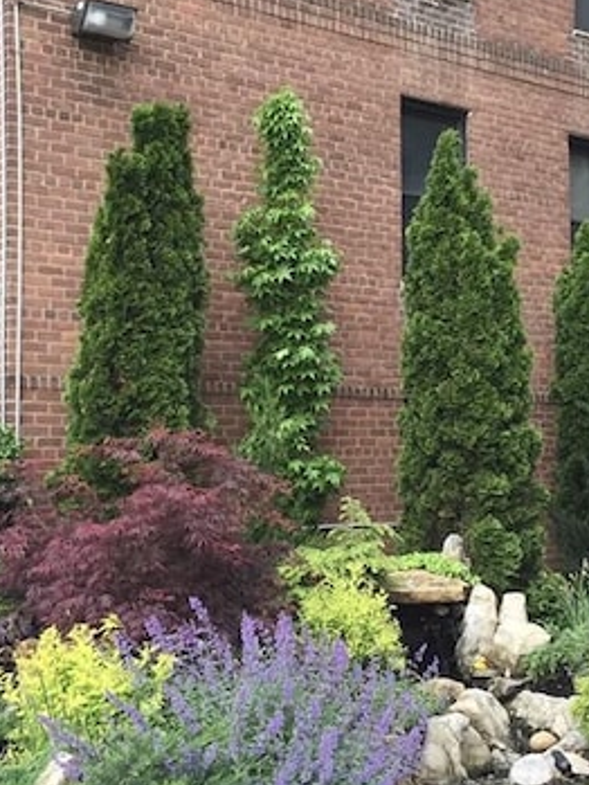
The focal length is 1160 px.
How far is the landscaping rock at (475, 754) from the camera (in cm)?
544.5
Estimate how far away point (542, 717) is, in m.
6.180
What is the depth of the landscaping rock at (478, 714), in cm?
580.1
